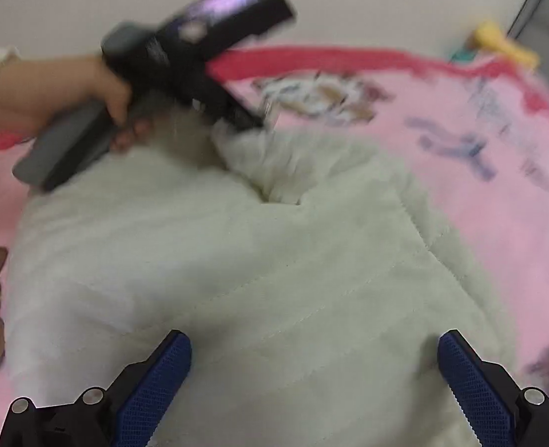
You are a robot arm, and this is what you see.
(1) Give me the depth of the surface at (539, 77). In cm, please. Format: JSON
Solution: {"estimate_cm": 78.2}
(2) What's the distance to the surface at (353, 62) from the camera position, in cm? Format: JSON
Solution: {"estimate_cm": 58.6}
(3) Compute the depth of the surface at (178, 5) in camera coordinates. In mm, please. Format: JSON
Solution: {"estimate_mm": 588}
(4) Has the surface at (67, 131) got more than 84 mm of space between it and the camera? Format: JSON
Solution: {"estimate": true}
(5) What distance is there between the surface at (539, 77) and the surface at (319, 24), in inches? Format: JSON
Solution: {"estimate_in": 36.4}
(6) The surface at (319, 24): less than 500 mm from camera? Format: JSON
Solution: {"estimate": false}
